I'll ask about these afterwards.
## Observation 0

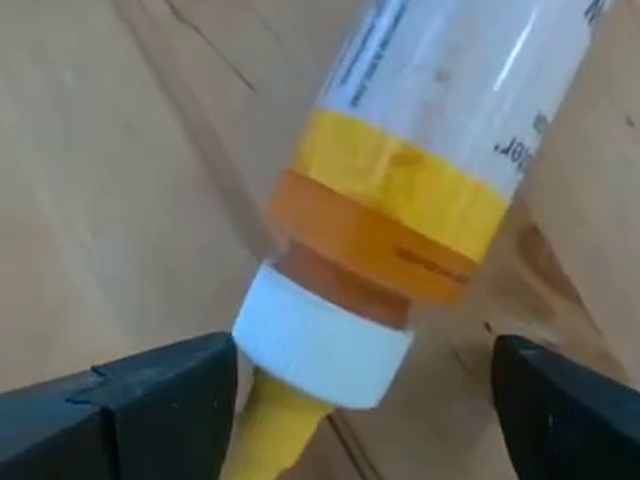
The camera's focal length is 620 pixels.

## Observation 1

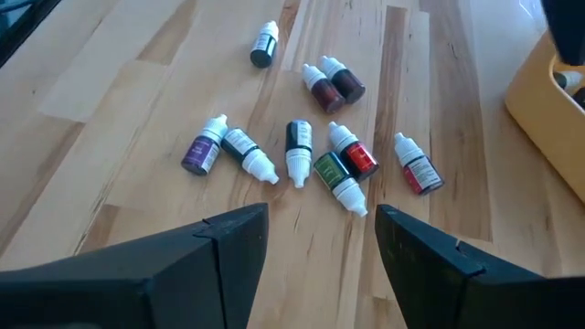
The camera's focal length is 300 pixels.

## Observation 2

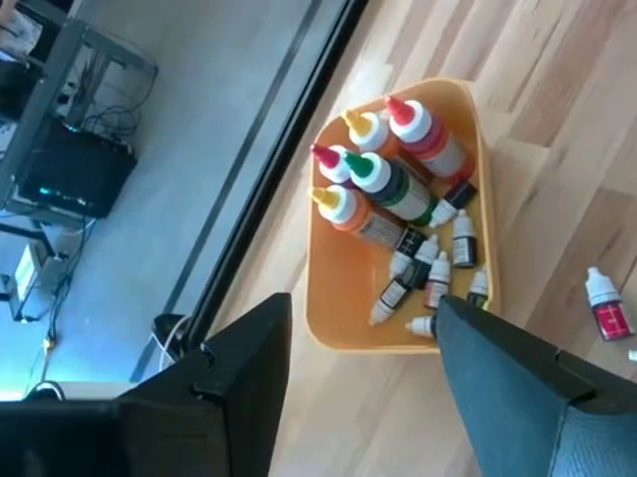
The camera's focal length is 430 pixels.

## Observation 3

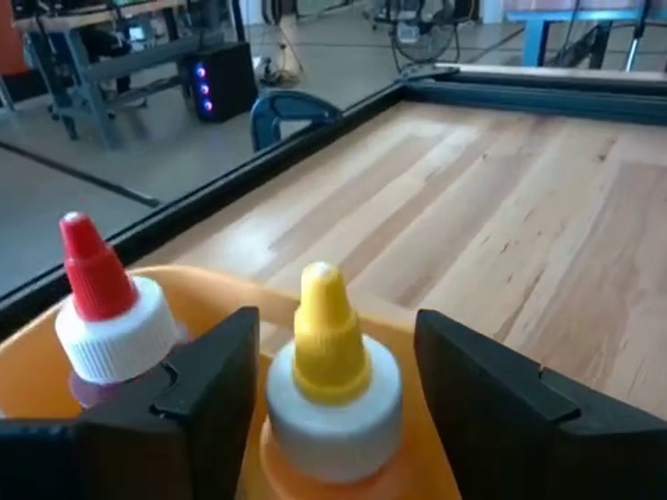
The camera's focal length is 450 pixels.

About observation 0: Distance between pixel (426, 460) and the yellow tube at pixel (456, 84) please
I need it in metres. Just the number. 0.070
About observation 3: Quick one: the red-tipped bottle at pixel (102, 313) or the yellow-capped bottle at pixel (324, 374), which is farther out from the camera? red-tipped bottle
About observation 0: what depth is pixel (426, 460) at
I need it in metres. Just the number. 0.115
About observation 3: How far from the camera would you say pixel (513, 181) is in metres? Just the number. 0.359
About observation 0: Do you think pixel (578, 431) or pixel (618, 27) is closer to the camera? pixel (578, 431)
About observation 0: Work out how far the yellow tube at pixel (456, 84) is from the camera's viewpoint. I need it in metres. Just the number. 0.084
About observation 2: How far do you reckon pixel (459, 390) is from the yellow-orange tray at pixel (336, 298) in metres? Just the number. 0.272
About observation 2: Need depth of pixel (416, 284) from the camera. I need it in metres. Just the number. 0.358
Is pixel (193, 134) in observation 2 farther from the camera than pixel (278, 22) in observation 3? No.
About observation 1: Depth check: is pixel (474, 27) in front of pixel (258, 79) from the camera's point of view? No.
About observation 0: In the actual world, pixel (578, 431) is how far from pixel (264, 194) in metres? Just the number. 0.073
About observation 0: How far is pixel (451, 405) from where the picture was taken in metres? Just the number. 0.114
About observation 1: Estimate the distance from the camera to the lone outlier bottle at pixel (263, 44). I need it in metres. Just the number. 0.248
